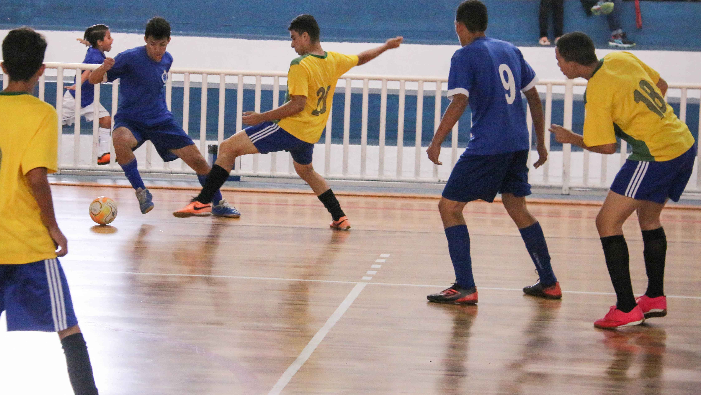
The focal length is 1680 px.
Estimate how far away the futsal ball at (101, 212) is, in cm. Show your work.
Endpoints: (88, 210), (117, 210)
Real size ≈ 21.5 cm
Size in the image = 117 - 88 = 29 px
Depth = focal length × real size / size in the image = 1680 × 21.5 / 29 = 1245.5 cm
